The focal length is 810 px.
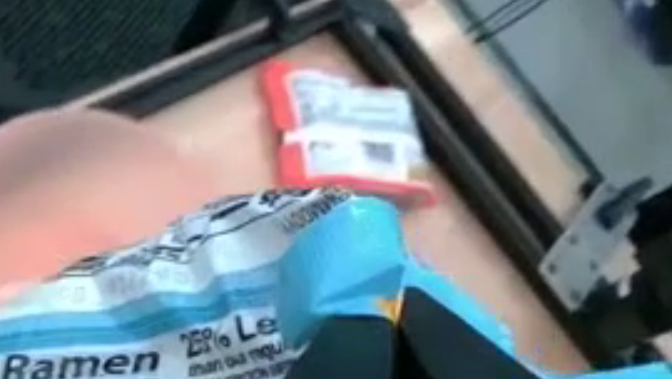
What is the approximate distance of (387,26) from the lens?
0.754 meters

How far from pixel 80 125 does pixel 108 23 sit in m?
0.526

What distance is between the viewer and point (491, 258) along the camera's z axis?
710mm

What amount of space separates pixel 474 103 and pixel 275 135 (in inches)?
10.23

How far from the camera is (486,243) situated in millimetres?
715

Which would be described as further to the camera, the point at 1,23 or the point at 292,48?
the point at 1,23

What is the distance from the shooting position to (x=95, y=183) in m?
0.486

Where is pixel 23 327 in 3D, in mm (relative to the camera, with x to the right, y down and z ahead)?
(-50, 22, 128)

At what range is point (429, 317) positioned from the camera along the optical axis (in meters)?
0.094

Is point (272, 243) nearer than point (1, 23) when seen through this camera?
Yes

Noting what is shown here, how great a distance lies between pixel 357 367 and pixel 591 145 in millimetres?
2630

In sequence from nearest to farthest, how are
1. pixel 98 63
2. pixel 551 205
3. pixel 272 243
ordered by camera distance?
pixel 272 243, pixel 551 205, pixel 98 63

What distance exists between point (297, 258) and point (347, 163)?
1.672 feet

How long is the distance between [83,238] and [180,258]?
1.262 ft

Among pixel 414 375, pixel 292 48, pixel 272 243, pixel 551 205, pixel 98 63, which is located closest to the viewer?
pixel 414 375

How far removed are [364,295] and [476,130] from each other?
2.224ft

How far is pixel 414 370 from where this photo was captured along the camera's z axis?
0.086 meters

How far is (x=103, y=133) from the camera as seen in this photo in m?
0.470

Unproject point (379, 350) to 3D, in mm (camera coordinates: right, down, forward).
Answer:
(4, 17, 85)

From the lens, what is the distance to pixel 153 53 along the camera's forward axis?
38.08 inches

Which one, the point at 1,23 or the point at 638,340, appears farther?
the point at 1,23

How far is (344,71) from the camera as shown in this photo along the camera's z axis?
0.715 m

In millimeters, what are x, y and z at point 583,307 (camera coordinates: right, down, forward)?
(217, 104, 721)
